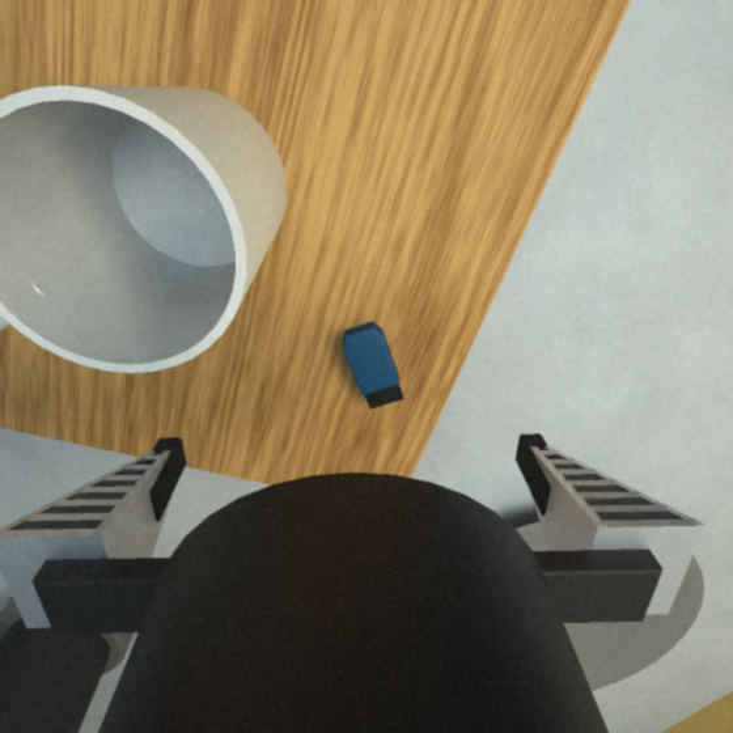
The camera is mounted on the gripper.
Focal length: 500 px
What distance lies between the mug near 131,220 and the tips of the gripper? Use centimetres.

16.2

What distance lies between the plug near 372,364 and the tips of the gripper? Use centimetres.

12.0

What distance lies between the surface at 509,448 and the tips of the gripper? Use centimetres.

19.1

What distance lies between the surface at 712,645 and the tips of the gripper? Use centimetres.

44.8

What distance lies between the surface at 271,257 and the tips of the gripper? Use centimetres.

13.3

